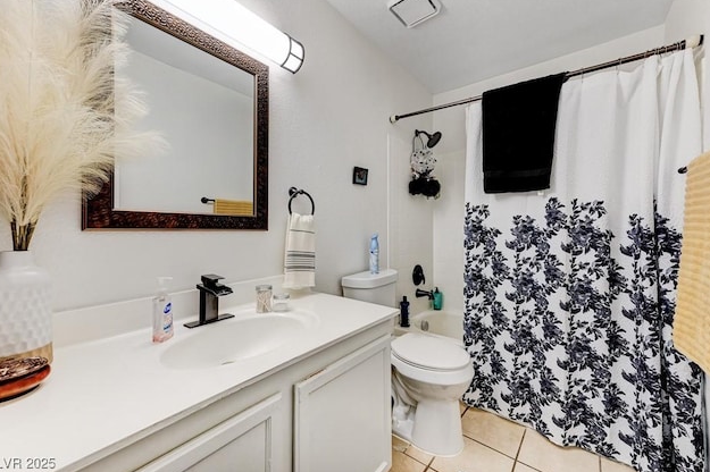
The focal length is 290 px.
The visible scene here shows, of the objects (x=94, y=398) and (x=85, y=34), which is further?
(x=85, y=34)

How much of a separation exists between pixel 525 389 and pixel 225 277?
5.48ft

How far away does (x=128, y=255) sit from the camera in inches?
36.0

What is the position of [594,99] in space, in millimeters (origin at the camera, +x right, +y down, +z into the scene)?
(1185, -677, 1459)

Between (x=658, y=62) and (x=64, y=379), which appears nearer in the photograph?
(x=64, y=379)

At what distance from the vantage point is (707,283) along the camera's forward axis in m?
0.84

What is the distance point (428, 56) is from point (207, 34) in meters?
1.50

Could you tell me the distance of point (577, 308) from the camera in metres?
1.48

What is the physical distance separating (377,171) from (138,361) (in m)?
1.61

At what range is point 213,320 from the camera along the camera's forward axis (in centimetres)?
101

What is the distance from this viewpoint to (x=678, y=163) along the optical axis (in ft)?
4.06

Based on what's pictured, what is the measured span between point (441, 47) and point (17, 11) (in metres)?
1.98

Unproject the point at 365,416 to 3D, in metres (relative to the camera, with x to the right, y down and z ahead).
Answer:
(0.04, 0.64, 1.05)

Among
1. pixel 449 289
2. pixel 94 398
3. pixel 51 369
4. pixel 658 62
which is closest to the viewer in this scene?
pixel 94 398

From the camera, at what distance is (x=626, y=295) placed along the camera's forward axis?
138cm

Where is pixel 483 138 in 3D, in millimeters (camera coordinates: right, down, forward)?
(750, -569, 1726)

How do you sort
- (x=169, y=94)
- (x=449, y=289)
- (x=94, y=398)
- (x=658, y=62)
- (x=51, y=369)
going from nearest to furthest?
(x=94, y=398) < (x=51, y=369) < (x=169, y=94) < (x=658, y=62) < (x=449, y=289)

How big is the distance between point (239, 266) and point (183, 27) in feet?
2.89

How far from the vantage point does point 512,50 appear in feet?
6.45

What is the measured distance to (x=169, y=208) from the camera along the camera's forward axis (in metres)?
1.00

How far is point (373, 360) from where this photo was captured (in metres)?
1.08

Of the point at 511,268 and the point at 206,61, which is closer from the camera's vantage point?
the point at 206,61

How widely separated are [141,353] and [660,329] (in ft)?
6.42
